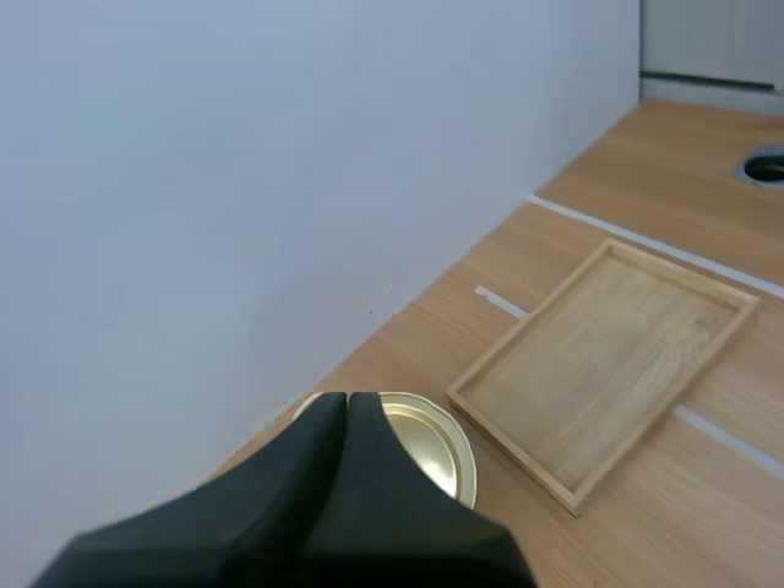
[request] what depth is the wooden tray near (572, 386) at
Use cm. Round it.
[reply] 47 cm
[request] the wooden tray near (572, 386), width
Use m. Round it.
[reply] 0.17 m
